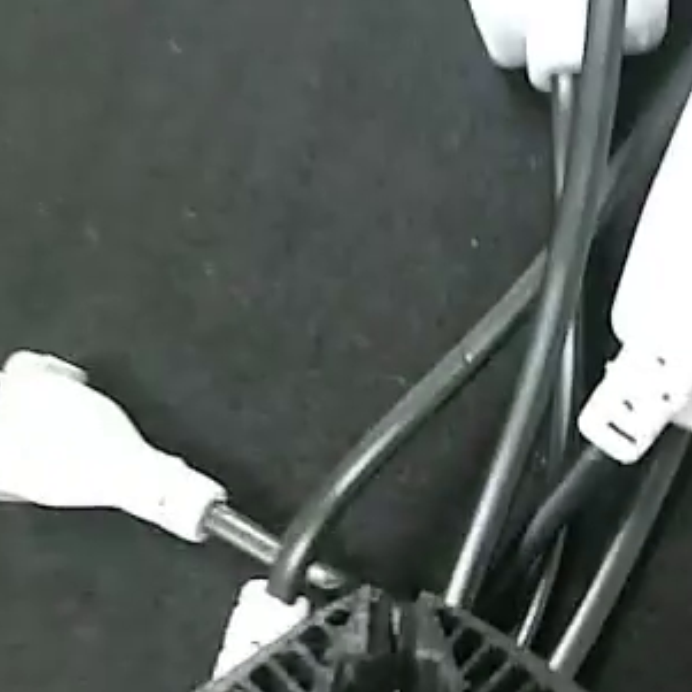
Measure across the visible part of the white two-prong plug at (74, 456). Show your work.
Real size ≈ 2.0 cm
Opposite edges: (65, 506), (89, 386)
Size in pixels = sqrt((89 - 65)^2 + (506 - 386)^2) = 122 px
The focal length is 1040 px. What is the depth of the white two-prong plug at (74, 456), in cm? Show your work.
Depth = focal length * real size / size in pixels = 1040 * 2.0 / 122 = 17.0 cm
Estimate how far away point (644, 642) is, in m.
0.151
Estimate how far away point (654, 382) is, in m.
0.140
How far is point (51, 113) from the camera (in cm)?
18.1
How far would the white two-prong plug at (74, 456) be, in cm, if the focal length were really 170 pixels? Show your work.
Depth = focal length * real size / size in pixels = 170 * 2.0 / 122 = 2.8 cm
